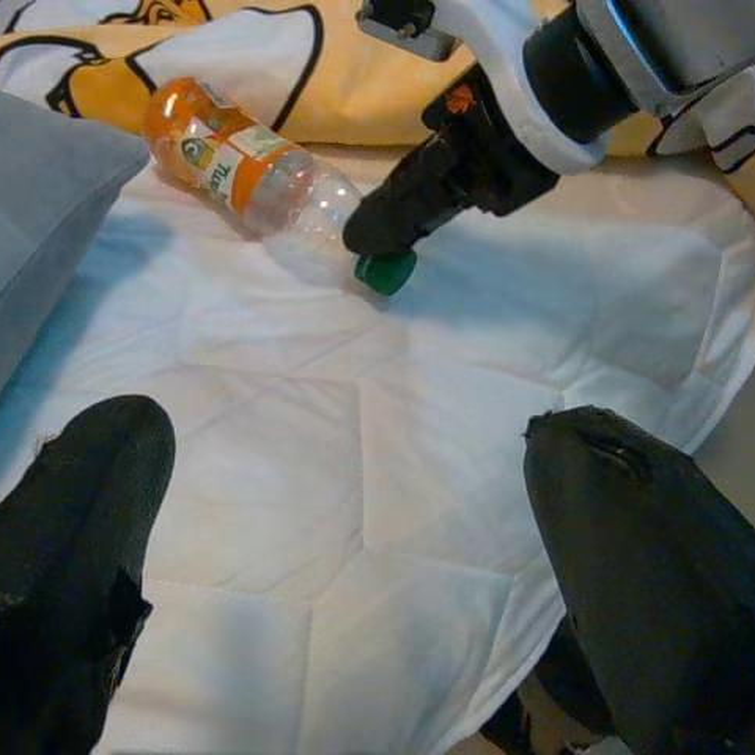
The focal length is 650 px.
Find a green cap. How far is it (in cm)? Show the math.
Position in the image: (387, 272)
Edges: (356, 278), (412, 272)
Apparent span = √((412 - 356)² + (278 - 272)²) = 56 px
Physical span ≈ 2.8 cm
Depth = focal length · physical span / apparent span = 650 · 2.8 / 56 = 32.5 cm
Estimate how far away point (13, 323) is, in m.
0.25
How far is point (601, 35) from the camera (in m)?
0.19
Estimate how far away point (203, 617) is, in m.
0.25
